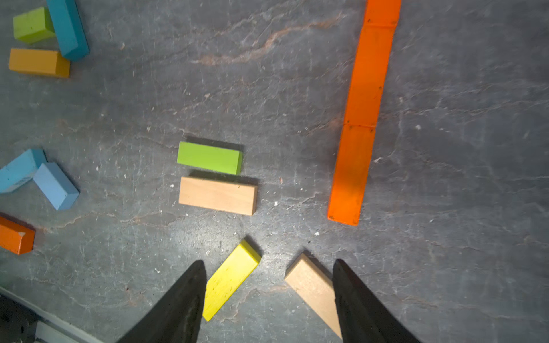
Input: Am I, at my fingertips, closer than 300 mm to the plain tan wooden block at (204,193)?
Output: yes
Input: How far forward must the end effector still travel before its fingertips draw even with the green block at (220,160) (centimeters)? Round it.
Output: 14 cm
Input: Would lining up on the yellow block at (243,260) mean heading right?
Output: no
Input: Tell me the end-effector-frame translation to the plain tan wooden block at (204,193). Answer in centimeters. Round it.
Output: left 8 cm, down 4 cm and forward 12 cm
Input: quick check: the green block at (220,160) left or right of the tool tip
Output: left
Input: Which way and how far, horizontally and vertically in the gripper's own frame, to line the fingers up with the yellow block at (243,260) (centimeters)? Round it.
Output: left 3 cm and down 9 cm
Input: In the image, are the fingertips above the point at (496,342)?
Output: yes
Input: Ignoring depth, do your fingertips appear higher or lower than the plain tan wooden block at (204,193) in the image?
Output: lower
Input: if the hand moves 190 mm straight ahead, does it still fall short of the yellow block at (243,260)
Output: no
